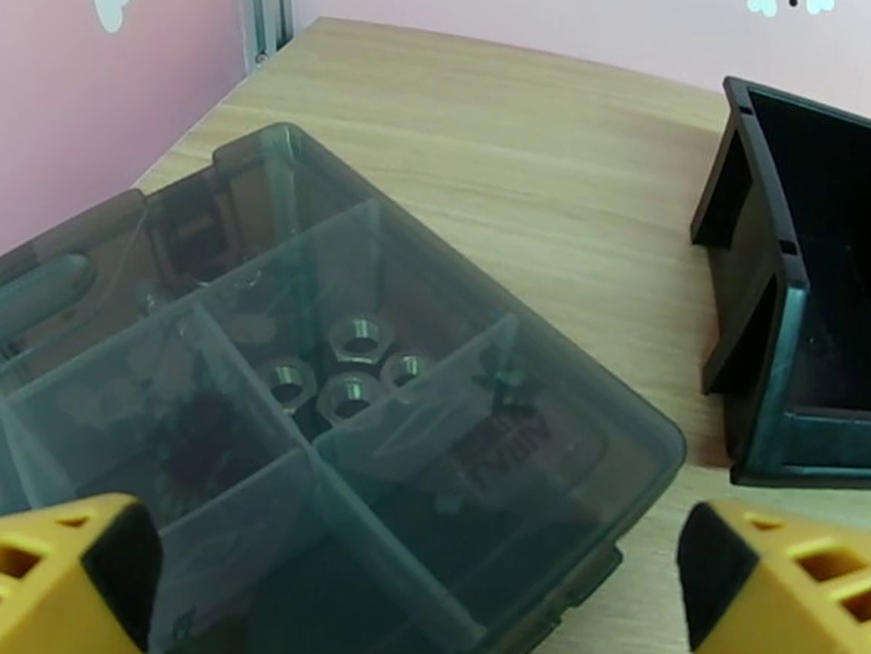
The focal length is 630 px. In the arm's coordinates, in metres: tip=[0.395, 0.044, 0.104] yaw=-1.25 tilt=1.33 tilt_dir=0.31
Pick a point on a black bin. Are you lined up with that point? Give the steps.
Black bin: pixel (849, 363)
Going straight down, the gripper lands at: (421, 602)
Gap right in the picture ≈ 0.203 m
Gap up in the picture ≈ 0.096 m
Picture right, in the arm's axes = (cos(yaw), sin(yaw)) = (cos(-1.25), sin(-1.25)) = (0.315, -0.949)
Picture up, in the arm's axes = (-sin(yaw), cos(yaw)) = (0.949, 0.315)
Move = gap right × picture right + gap up × picture up = 0.203 × (0.315, -0.949) + 0.096 × (0.949, 0.315) = (0.155, -0.162) m
New position = tip + move = (0.395, 0.044) + (0.155, -0.162) = (0.550, -0.118) m
Distance to move = √(0.155² + (-0.162)²) = 0.224 m
Lined up (within 0.02 m)? 0.224 ≥ 0.02, so no
